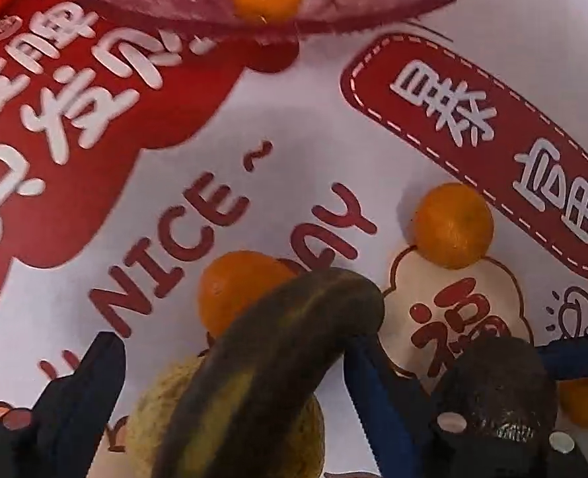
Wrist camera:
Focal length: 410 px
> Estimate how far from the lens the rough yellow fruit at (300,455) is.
11.3 cm
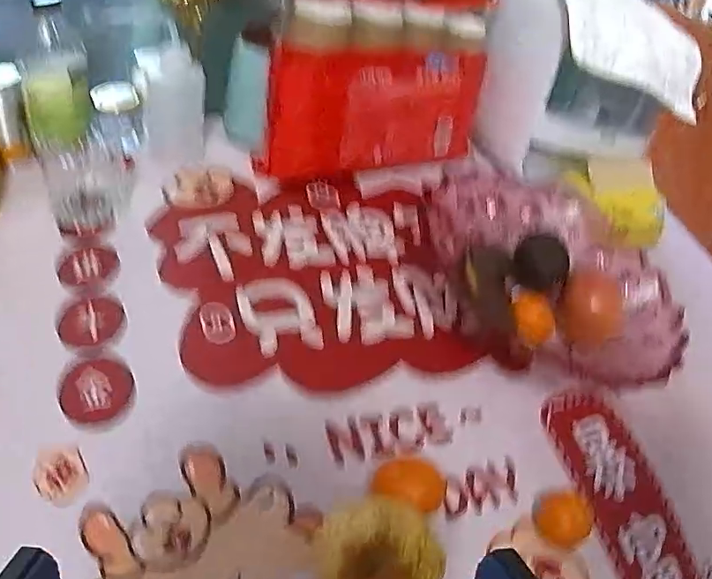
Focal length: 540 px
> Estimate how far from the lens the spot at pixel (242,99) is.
56.1 cm
